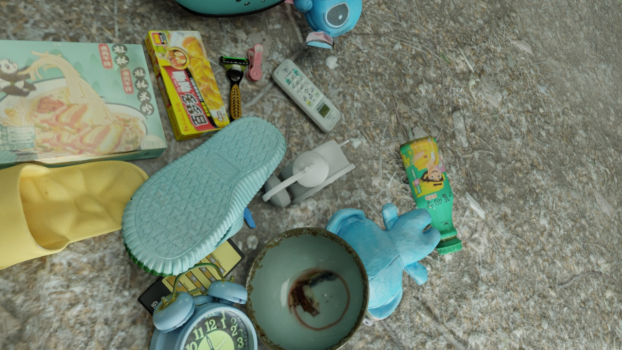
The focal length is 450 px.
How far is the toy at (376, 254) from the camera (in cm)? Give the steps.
Opposite edges: (338, 209), (390, 314)
Actual size ≈ 17.7 cm
Size in the image = √((390 - 338)² + (314 - 209)²) = 117 px
Distance from the camera = focal length × actual size / size in the image = 450 × 17.7 / 117 = 68.1 cm
